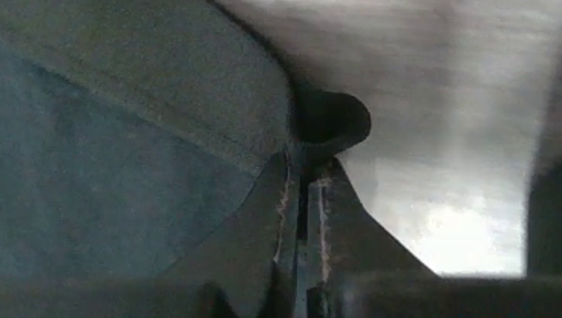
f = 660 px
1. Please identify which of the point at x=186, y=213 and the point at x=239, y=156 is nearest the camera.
point at x=239, y=156
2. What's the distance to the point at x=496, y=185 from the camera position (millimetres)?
148
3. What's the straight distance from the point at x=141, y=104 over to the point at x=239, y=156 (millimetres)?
25
